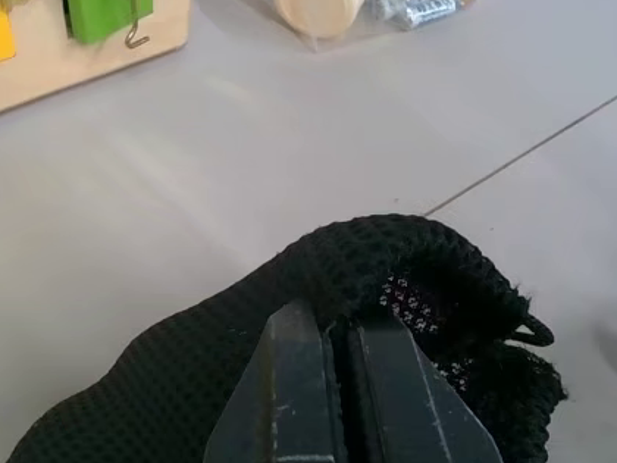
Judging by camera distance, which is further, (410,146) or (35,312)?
(410,146)

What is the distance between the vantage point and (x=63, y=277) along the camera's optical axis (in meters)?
0.232

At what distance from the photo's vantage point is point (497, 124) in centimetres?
35.5

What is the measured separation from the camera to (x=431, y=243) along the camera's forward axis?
100 millimetres

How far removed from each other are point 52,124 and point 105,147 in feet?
0.100

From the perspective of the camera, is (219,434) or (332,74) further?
(332,74)

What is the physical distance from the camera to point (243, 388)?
0.228 ft

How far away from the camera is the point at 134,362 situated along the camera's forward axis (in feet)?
0.420

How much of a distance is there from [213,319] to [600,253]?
0.251 m

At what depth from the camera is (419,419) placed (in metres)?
0.065

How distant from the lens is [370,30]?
38.8cm

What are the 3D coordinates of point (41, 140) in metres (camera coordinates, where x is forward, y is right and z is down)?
(0.275, -0.129, -0.044)

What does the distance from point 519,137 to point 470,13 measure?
0.126 metres

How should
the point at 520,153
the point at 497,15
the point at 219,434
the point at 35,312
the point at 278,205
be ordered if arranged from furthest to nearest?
the point at 497,15 → the point at 520,153 → the point at 278,205 → the point at 35,312 → the point at 219,434

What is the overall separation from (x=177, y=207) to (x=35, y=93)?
0.090 meters

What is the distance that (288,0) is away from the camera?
0.353 m

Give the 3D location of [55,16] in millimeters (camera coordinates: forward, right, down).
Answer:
(255, -113, -96)
